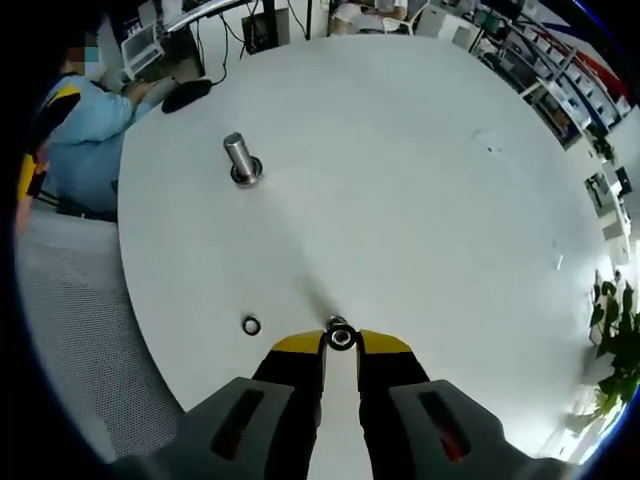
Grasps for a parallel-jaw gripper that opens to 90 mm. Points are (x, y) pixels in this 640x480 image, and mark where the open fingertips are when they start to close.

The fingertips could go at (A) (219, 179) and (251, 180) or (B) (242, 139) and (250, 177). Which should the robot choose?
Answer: B

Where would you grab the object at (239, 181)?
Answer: [[218, 172], [264, 147]]

